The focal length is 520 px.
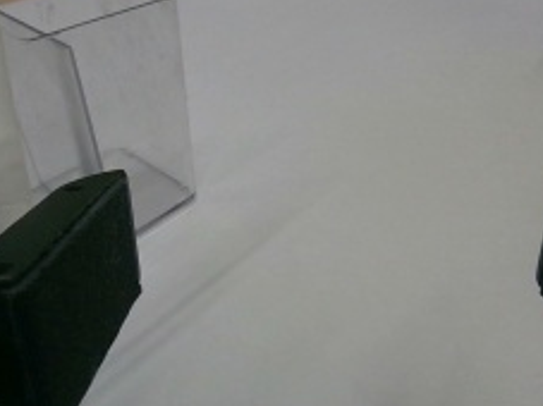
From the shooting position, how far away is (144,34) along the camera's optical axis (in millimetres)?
173

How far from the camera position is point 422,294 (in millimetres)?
188

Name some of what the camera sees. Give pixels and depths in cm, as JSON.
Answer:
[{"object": "container", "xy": [104, 80], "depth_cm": 16.9}]

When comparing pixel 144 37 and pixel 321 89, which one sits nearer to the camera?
pixel 144 37

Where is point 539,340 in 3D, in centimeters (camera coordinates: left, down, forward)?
(-9.2, 4.7, 17.0)

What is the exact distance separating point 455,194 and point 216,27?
236 mm

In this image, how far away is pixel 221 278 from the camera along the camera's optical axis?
0.20 m

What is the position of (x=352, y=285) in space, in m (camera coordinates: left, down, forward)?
(-0.031, 0.031, 0.193)

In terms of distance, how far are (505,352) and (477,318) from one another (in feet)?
0.05

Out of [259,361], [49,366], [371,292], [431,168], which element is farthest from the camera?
[431,168]

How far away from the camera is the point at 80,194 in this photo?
93mm

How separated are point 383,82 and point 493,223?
5.39 inches

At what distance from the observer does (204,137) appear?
275mm

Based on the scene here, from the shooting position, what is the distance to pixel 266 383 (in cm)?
16.1

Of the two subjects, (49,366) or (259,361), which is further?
(259,361)

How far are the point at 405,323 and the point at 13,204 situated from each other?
0.13 meters

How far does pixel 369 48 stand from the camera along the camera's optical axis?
0.36 m

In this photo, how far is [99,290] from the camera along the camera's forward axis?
0.09 meters
